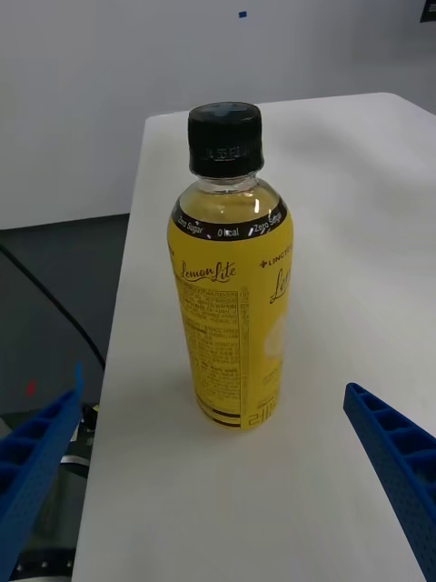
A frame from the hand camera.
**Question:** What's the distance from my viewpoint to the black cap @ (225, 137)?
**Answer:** 135 mm

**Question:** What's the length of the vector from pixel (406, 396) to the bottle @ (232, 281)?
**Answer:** 191 mm

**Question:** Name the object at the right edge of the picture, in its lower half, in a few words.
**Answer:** a blue gripper finger

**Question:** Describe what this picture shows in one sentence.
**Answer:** A bottle of Lemon Lite drink with a black cap stands on a white table between the two blue fingers of a gripper.

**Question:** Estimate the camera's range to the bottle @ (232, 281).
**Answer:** 160 mm

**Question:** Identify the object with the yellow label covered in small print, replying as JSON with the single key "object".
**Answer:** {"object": "drink bottle"}

